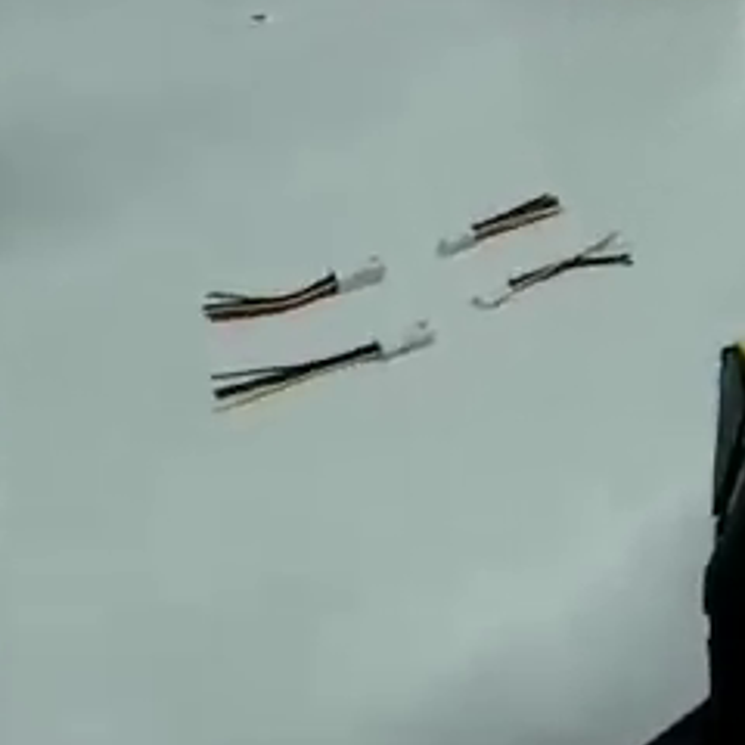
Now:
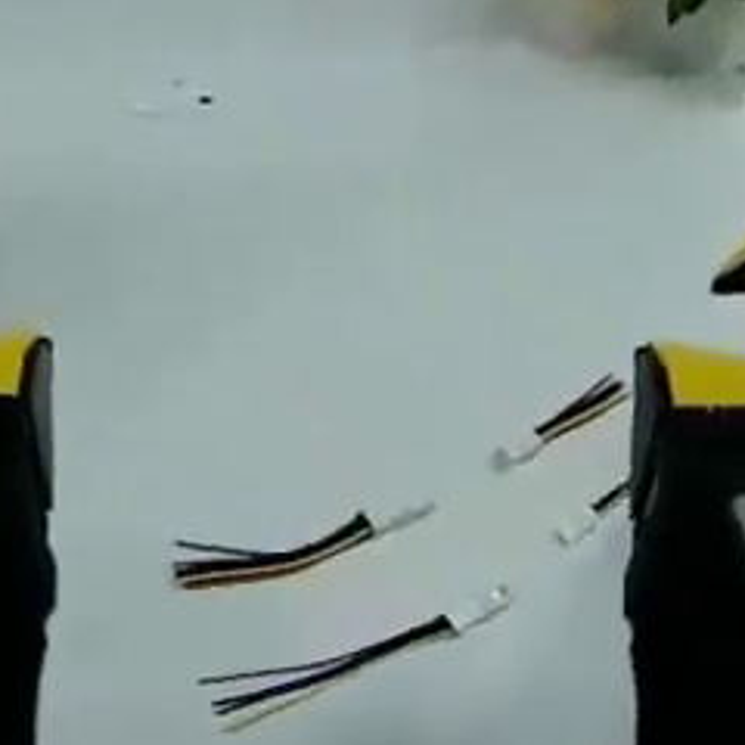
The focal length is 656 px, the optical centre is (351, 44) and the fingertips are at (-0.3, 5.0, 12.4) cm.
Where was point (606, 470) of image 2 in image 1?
[528, 263]
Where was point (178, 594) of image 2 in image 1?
[206, 323]
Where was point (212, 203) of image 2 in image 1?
[265, 92]
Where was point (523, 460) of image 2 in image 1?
[460, 249]
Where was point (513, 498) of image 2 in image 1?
[447, 272]
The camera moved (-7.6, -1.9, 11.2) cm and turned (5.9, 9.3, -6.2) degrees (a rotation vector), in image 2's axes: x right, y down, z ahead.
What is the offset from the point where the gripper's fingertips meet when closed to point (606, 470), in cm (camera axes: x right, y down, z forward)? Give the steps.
Same point in image 1: (528, 263)
Lens distortion: too large to triangulate
Estimated depth ≈ 20.8 cm
Right of the camera ≈ 10.3 cm
Down from the camera ≈ 17.1 cm
From the fingertips = (right, down, depth) - fingertips = (10.3, 17.1, 20.8) - (-0.3, 5.0, 12.4) = (10.6, 12.1, 8.4) cm
If I closed now, would that point be between the fingertips? no
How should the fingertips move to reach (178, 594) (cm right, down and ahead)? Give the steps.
Same point in image 1: (206, 323)
Lens distortion: too large to triangulate
Estimated depth ≈ 14.4 cm
Right of the camera ≈ -5.4 cm
Down from the camera ≈ 17.0 cm
From the fingertips = (right, down, depth) - fingertips = (-5.4, 17.0, 14.4) - (-0.3, 5.0, 12.4) = (-5.1, 12.0, 2.0) cm
If I closed now, would that point be between the fingertips? no
